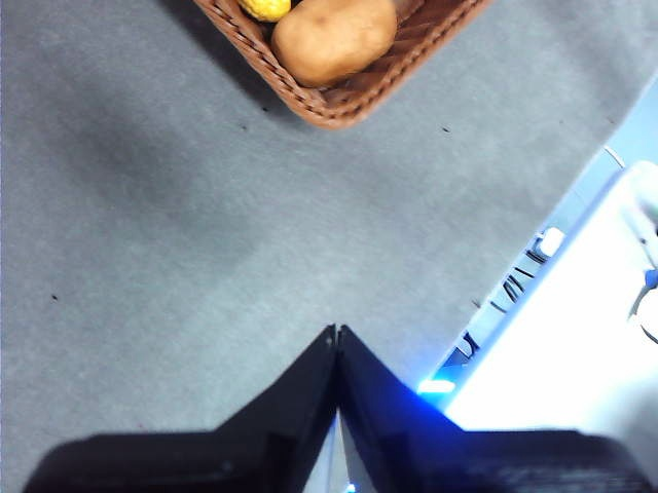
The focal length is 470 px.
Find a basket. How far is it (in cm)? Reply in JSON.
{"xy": [350, 103], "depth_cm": 36.4}
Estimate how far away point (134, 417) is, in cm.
33.2
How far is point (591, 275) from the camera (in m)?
0.431
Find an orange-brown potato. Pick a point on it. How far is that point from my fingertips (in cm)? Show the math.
Where the fingertips would meet: at (336, 341), depth ≈ 13.3 cm
Orange-brown potato: at (335, 39), depth ≈ 36.1 cm
Ahead = object depth − fingertip depth = 36.1 − 13.3 = 22.8 cm
Right of the fingertips ≈ -0.1 cm
Down from the fingertips ≈ -18.7 cm
Distance = √(ahead² + right² + down²) = √(22.8² + (-0.1)² + (-18.7)²) = 29.5 cm
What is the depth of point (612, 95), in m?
0.482
